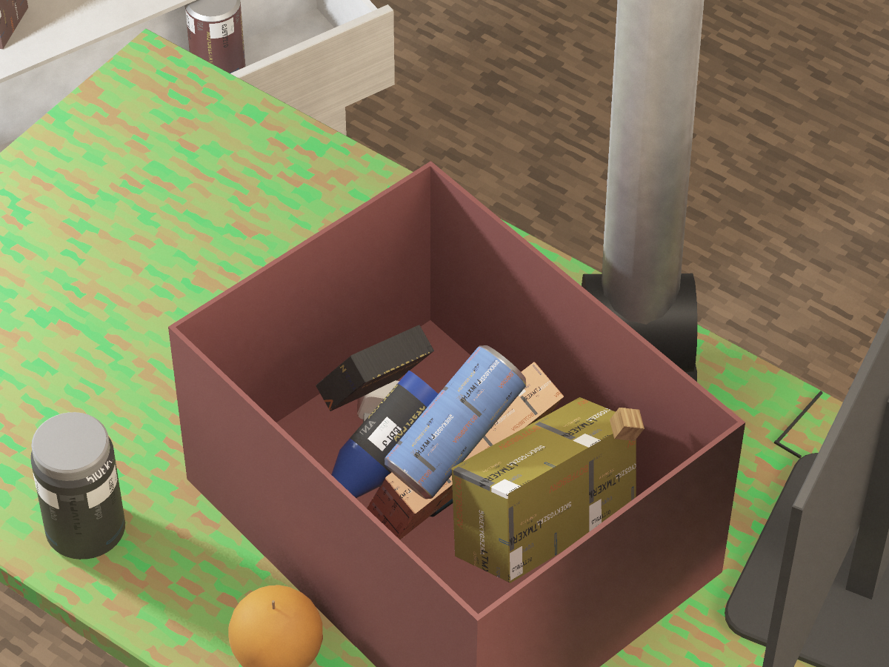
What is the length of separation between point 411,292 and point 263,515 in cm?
29.5

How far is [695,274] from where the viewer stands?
11.858 ft

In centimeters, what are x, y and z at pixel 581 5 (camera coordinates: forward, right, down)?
(397.4, 21.5, -51.5)

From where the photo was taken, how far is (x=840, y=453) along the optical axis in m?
1.896

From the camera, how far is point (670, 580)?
2.210 m

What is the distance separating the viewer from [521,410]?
2.222 metres

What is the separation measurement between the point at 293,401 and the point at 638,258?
36.9cm

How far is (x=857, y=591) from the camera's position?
2252 millimetres

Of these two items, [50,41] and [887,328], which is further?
[50,41]

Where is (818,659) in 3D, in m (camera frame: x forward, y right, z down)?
(2.211, 0.327, 0.285)

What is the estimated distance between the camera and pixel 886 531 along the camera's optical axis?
217.2 cm

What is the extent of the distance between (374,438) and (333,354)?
0.223 metres

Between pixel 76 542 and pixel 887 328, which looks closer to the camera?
pixel 887 328

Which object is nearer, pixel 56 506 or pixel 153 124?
pixel 56 506

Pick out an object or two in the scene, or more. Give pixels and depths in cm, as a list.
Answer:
- jar (78, 485): 219.8 cm
- hex key (793, 425): 238.6 cm

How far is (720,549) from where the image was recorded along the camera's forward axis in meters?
2.246

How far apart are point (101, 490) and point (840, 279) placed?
1.653 metres

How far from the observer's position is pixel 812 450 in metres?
2.370
